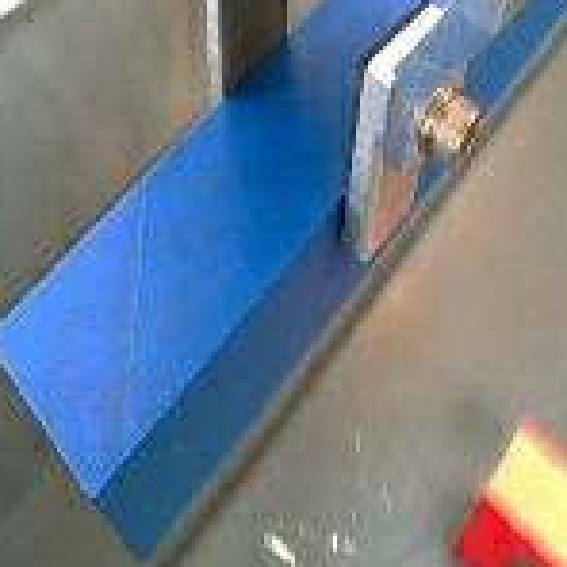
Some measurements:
### The spot at pixel (139, 358) closer than the spot at pixel (515, 201)? (Y/N)
Y.

### The spot at pixel (319, 51) closer than the spot at pixel (139, 17)? (Y/N)
Y.

### The spot at pixel (254, 488) closer than the spot at pixel (155, 331)? (Y/N)
N.

### Measure the spot at pixel (139, 17) to the spot at pixel (139, 358), straight line.
0.204 m.

